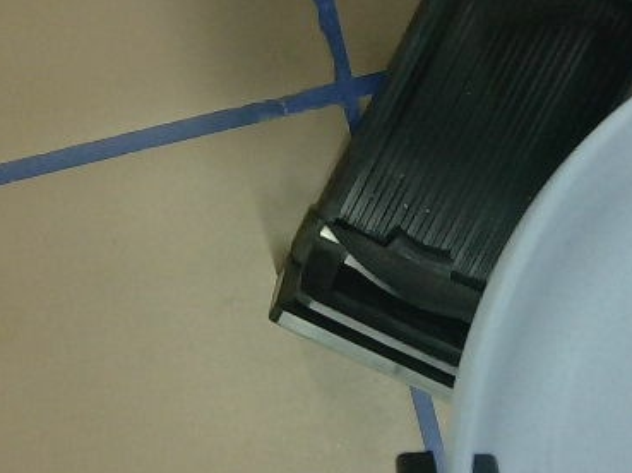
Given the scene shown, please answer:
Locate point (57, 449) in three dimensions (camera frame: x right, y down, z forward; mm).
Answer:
(-133, 110, 426)

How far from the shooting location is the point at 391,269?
0.372 meters

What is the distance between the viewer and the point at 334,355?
0.415 meters

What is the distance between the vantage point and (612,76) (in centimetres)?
36.4

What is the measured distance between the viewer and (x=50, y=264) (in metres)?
0.406

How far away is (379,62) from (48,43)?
15.7 cm

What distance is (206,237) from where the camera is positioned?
404mm

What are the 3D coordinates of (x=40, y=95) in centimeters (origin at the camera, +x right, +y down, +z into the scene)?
(-13.1, -6.8, 39.1)

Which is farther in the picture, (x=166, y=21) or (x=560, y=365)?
(x=166, y=21)

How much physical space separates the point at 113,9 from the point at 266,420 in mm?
219

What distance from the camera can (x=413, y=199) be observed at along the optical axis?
1.232ft

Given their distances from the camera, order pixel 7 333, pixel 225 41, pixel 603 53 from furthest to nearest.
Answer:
pixel 7 333, pixel 225 41, pixel 603 53

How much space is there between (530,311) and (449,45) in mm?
222

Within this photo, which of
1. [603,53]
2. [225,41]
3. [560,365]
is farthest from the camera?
[225,41]

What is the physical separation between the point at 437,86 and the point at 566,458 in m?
0.225

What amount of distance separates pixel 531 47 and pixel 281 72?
0.394ft

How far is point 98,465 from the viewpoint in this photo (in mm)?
428

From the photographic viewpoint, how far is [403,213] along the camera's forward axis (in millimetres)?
377

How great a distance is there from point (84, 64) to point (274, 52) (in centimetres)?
9.0

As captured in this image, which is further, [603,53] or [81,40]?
[81,40]

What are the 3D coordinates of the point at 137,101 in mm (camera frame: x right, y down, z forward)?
(-86, -65, 391)

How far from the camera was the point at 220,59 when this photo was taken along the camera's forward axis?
38.7 centimetres

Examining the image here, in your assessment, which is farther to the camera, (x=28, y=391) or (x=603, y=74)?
(x=28, y=391)
